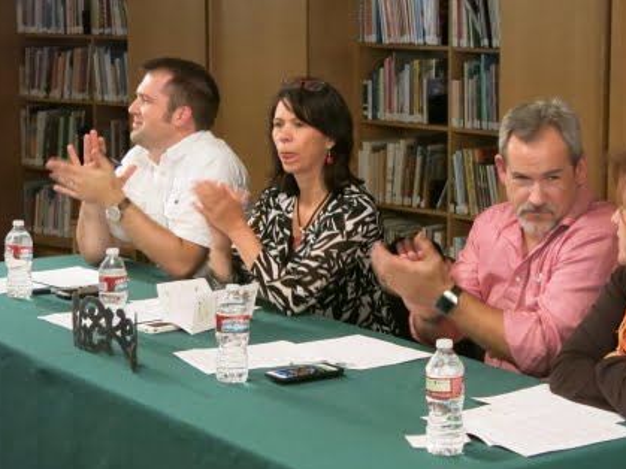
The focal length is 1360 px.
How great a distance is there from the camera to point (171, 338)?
325 cm

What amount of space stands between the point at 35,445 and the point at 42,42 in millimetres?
5090

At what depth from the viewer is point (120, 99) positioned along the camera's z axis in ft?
24.2

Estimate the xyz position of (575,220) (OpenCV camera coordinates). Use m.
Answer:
(0.61, -0.03, 3.13)

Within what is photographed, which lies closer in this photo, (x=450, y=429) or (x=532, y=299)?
(x=450, y=429)

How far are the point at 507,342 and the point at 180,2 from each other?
3.92 meters

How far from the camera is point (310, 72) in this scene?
5968 mm

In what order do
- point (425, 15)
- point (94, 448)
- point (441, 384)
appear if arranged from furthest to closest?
point (425, 15) > point (94, 448) > point (441, 384)

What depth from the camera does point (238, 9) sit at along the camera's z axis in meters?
6.25

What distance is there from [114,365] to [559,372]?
984 mm

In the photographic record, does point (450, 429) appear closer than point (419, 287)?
Yes

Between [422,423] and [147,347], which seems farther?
[147,347]

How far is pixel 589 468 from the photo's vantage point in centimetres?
228

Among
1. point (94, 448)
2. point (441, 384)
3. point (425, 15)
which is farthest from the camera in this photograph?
point (425, 15)

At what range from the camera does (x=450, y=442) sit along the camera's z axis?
229cm

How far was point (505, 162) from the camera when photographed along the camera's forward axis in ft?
10.4

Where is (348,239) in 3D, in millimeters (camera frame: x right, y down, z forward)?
(94, 14, 3560)

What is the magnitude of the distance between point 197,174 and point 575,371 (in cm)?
186

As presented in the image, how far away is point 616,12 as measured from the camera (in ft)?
15.1

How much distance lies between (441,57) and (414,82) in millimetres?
207

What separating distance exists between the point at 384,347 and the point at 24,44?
5.16m

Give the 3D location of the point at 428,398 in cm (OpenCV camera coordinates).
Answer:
(20, 28, 234)

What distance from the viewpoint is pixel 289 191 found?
3863mm
